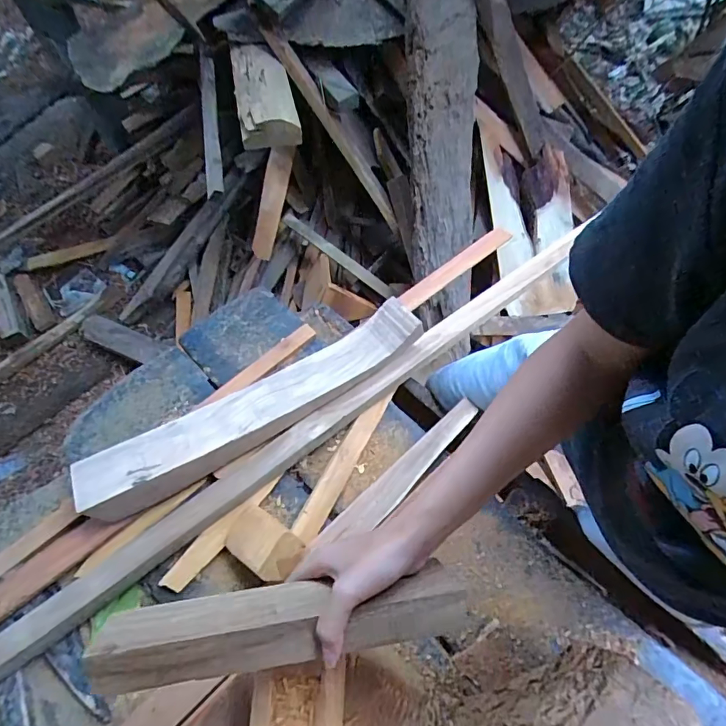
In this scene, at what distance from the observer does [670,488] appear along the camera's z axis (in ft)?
0.915

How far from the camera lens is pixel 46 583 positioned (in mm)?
580

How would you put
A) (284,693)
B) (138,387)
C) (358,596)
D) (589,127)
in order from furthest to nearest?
(589,127), (138,387), (284,693), (358,596)

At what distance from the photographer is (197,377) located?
0.739m

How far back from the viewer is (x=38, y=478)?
129.2 centimetres

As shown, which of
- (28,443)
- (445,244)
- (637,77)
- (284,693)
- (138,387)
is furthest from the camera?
(637,77)

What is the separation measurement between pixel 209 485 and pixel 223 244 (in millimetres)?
993

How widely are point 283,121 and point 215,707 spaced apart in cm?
90.2

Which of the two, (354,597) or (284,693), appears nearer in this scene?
(354,597)

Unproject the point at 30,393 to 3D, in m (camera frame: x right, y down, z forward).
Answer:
(-0.981, 0.091, 1.357)

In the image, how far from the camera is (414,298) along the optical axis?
30.59 inches

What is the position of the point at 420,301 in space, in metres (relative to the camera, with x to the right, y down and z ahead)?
(0.097, -0.104, 0.775)

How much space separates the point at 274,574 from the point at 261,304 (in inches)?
17.33

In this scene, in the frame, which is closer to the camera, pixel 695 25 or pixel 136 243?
pixel 136 243

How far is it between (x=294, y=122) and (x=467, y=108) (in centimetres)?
45.7

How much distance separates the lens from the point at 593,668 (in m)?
0.423

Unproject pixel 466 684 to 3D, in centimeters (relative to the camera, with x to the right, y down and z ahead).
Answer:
(12.0, 37.3, 53.5)

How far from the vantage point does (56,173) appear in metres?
1.723

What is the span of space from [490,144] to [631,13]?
5.696 feet

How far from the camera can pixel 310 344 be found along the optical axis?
769 mm

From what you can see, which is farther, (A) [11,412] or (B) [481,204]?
(A) [11,412]

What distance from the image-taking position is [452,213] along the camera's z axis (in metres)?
1.117

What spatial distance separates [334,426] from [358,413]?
4.2 centimetres
